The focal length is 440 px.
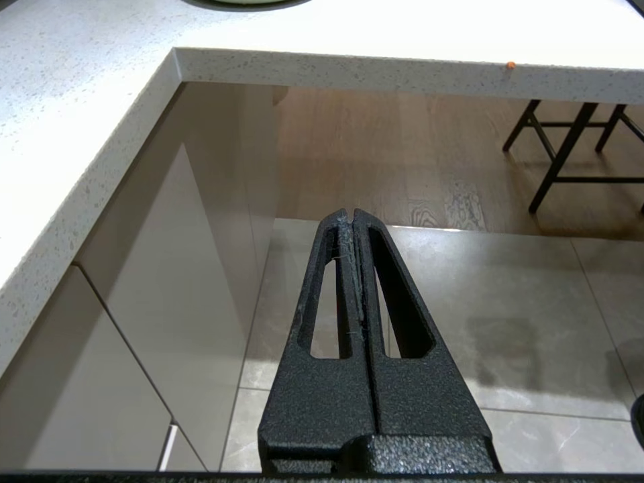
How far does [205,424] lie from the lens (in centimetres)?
72.7

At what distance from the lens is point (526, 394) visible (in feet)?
3.60

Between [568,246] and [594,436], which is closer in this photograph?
[594,436]

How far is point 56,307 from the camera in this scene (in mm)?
300

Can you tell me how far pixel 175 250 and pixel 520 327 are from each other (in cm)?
104.7

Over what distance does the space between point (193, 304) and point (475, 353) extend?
84.2cm

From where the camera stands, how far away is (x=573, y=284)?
4.416 ft

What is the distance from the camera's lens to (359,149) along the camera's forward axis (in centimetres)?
183.2

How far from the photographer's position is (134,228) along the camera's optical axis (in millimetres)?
417

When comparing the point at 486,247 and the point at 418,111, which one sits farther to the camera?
the point at 418,111

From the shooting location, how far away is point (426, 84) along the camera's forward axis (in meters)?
0.46

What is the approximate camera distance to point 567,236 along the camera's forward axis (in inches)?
58.66

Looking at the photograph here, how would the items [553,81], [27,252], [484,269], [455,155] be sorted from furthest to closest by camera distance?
[455,155], [484,269], [553,81], [27,252]

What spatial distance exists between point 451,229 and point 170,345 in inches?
45.89

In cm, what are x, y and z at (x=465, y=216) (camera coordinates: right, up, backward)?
(50.9, 8.8, -155.6)

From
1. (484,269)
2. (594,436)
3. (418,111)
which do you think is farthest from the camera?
(418,111)

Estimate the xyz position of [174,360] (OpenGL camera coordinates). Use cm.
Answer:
(-19.1, -15.5, -55.5)

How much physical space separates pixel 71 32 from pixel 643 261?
1638mm

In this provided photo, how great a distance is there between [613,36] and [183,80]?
0.48m

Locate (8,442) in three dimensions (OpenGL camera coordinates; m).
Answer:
(-0.196, -0.126, -0.263)

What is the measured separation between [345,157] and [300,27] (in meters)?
1.30

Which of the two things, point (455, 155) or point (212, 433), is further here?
point (455, 155)

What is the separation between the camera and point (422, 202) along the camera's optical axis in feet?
5.27
